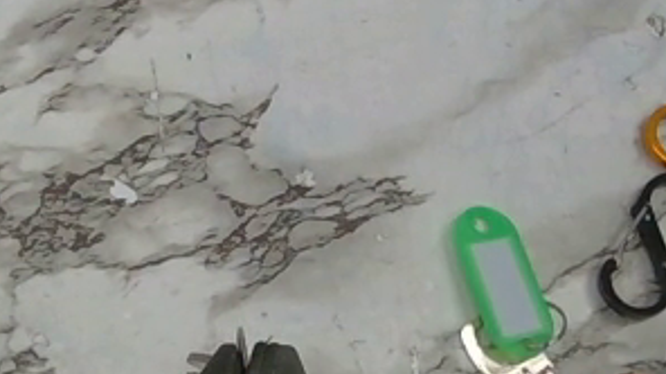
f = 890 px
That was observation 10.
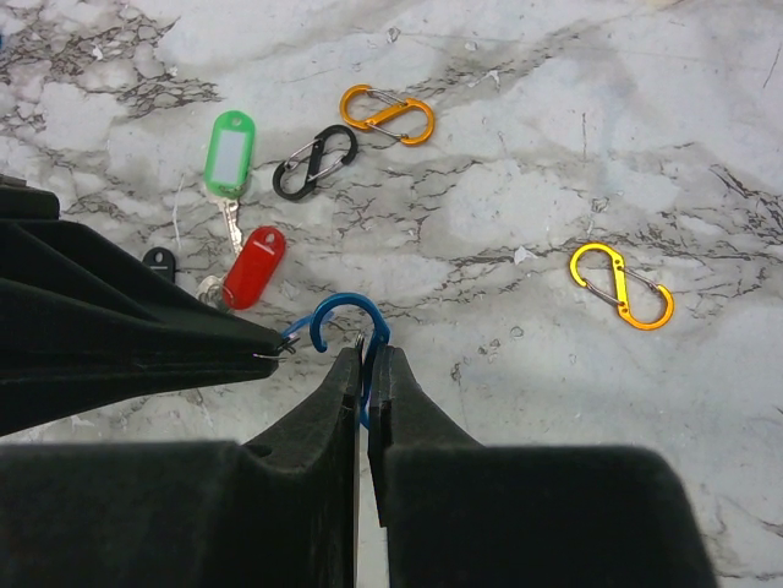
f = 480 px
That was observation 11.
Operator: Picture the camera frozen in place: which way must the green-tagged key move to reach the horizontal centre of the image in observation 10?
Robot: left
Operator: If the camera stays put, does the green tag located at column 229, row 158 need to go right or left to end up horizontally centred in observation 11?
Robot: right
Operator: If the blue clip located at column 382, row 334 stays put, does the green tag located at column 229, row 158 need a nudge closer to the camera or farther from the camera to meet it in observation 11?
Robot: closer
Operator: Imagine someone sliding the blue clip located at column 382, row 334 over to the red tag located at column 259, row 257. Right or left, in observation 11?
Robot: left
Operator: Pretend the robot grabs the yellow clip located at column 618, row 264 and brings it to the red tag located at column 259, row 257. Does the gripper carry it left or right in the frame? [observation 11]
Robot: left
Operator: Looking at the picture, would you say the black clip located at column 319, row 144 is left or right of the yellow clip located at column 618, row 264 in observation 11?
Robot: left
